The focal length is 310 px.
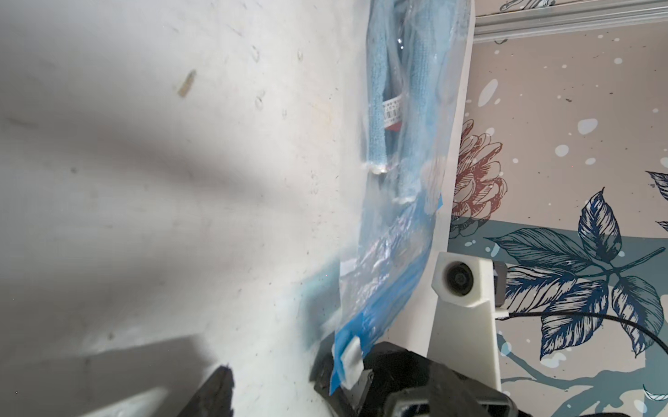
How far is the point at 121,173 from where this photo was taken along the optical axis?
0.223ft

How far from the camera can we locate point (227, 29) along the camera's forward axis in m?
0.087

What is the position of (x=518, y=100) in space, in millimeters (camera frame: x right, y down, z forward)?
(417, -230, 699)

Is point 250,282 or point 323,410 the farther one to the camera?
point 323,410

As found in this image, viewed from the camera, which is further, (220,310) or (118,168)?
(220,310)

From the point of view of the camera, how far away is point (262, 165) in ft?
0.356

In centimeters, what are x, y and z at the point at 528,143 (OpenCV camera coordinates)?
(42.6, -13.5, 67.9)

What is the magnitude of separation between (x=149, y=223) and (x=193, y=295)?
0.084ft

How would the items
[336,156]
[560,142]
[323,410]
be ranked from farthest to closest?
[560,142] > [323,410] > [336,156]

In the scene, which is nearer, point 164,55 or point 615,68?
point 164,55

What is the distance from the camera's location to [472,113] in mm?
746

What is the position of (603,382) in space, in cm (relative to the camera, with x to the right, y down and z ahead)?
(50.4, 30.6, 58.7)

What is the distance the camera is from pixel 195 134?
83mm

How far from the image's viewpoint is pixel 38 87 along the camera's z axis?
5.3 centimetres

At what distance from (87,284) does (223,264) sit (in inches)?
1.50

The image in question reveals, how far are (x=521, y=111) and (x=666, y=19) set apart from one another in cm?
27.7

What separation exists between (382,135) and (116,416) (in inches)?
6.65

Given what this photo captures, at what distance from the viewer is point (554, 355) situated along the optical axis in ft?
2.044

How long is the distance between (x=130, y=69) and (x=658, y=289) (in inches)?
31.76

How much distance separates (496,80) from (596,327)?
52.6 centimetres

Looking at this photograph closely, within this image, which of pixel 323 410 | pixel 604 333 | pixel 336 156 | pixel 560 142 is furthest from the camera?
pixel 560 142

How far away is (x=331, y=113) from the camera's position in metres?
0.145

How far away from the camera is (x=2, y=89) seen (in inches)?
1.96
